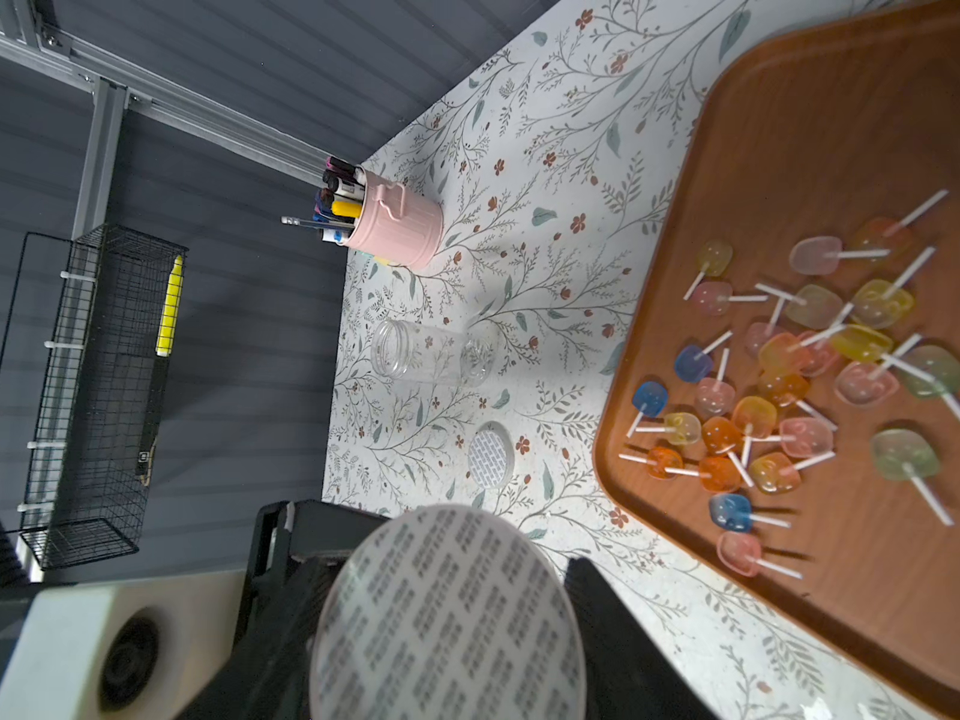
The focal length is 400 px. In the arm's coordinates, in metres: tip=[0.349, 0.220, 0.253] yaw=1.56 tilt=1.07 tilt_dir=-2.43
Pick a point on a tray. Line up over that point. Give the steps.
Tray: at (873, 111)
Going straight down, the gripper lands at: (455, 583)
Gap right in the picture ≈ 0.087 m
Gap up in the picture ≈ 0.205 m
Picture right, in the arm's axes = (cos(yaw), sin(yaw)) = (cos(1.56), sin(1.56)) = (0.011, 1.000)
Picture up, in the arm's axes = (-sin(yaw), cos(yaw)) = (-1.000, 0.011)
Move = gap right × picture right + gap up × picture up = 0.087 × (0.011, 1.000) + 0.205 × (-1.000, 0.011) = (-0.204, 0.089) m
New position = tip + move = (0.349, 0.220) + (-0.204, 0.089) = (0.145, 0.309) m
Length of the move = √((-0.204)² + 0.089²) = 0.223 m
Lined up already (within 0.02 m)? 0.223 ≥ 0.02, so no
